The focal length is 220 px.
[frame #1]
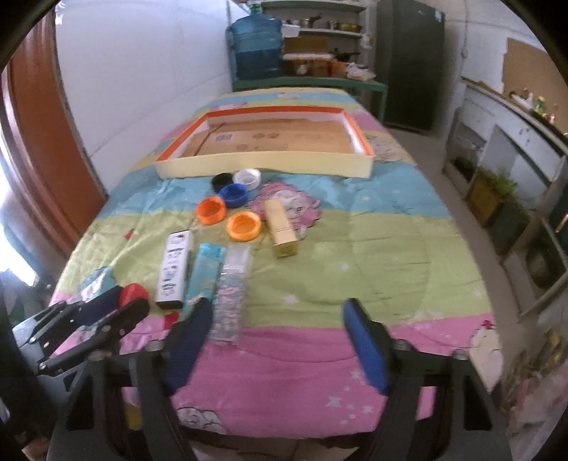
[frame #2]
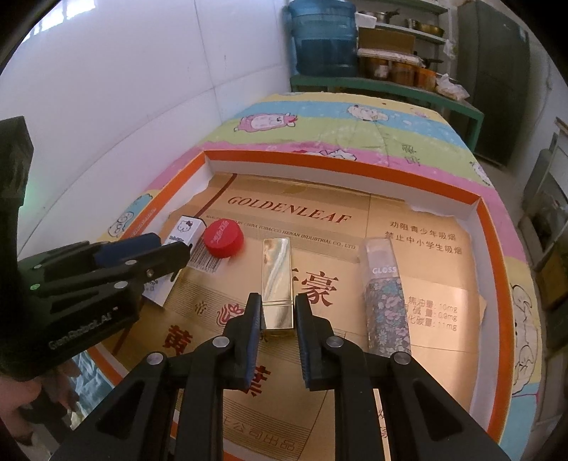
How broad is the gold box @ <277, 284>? 0.017 m.
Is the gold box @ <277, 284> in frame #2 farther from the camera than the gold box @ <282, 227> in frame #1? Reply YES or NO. NO.
